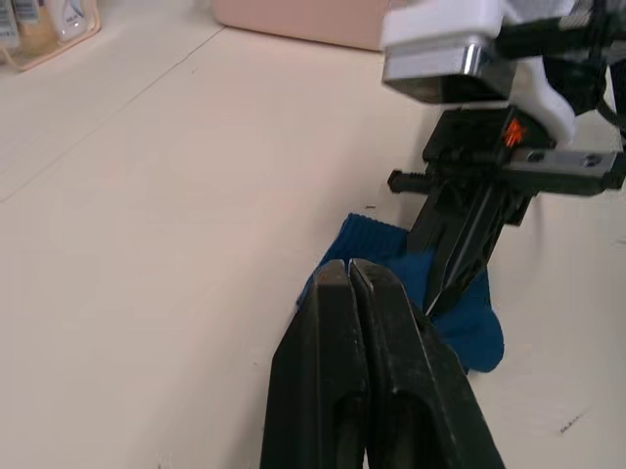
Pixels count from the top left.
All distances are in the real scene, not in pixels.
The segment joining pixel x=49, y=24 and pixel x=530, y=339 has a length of 478 mm.
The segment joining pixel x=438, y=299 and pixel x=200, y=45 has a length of 365 mm.
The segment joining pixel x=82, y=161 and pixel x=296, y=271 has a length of 182 mm.
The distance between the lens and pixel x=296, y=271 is 215 mm.
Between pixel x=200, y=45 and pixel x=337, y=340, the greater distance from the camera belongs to pixel x=200, y=45.
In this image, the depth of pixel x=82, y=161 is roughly 276 mm.
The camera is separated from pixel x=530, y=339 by 191 mm.
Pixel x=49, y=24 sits 370 mm from the camera.
